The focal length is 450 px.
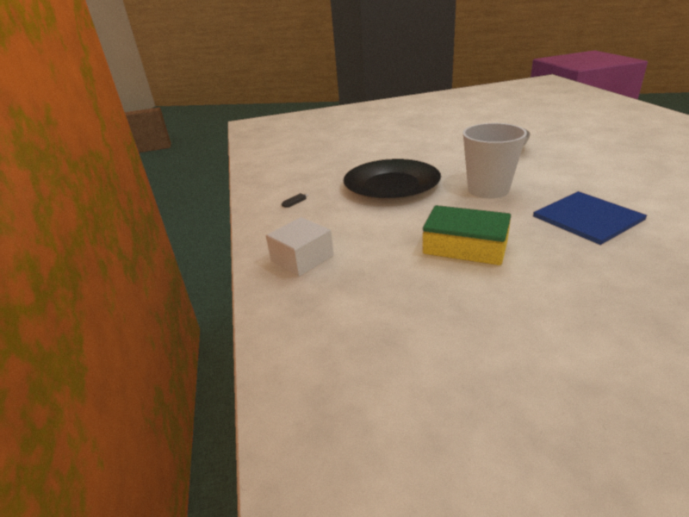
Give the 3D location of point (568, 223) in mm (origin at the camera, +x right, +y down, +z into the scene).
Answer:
(271, -42, 538)

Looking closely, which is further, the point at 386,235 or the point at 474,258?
the point at 386,235

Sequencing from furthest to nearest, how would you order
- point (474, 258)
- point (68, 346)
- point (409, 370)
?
point (68, 346)
point (474, 258)
point (409, 370)

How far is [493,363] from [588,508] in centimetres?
12.4

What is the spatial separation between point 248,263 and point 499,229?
0.29 m

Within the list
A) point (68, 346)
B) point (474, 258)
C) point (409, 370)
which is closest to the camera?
point (409, 370)

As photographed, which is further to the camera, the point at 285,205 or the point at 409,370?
the point at 285,205

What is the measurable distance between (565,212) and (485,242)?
0.16 metres

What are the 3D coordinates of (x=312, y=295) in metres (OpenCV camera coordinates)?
(-0.034, 0.040, 0.473)

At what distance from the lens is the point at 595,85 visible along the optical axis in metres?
1.66

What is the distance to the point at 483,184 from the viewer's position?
61.4 cm

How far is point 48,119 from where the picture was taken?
2.070 ft

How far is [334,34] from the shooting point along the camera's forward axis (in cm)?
206.2

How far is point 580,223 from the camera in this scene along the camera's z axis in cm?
53.6

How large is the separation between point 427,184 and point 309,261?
0.799ft

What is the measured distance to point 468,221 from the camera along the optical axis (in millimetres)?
504

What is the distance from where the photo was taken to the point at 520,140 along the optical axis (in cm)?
57.4

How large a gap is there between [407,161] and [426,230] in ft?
0.86

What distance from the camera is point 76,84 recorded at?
2.492 feet

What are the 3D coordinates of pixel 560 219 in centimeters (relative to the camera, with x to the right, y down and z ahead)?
(26.5, -4.8, 54.8)

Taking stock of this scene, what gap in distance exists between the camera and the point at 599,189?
62.1 cm

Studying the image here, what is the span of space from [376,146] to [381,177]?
15.7 cm

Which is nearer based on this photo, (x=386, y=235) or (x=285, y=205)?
(x=386, y=235)
